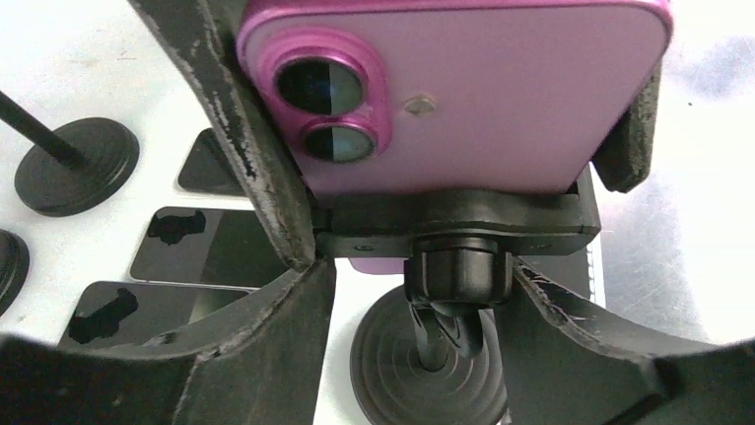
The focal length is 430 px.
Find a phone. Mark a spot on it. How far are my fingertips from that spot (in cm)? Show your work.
Where the fingertips would meet: at (407, 254), depth ≈ 14.9 cm
Phone: at (444, 80), depth ≈ 7.3 cm
Ahead = object depth - fingertip depth = 7.3 - 14.9 = -7.6 cm
Right of the fingertips ≈ 0.8 cm
Down from the fingertips ≈ -3.9 cm
Total distance = sqrt(ahead^2 + right^2 + down^2) = sqrt((-7.6)^2 + 0.8^2 + (-3.9)^2) = 8.6 cm
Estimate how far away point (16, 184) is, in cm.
40.0
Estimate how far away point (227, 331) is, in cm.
8.0
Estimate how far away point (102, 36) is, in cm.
53.5
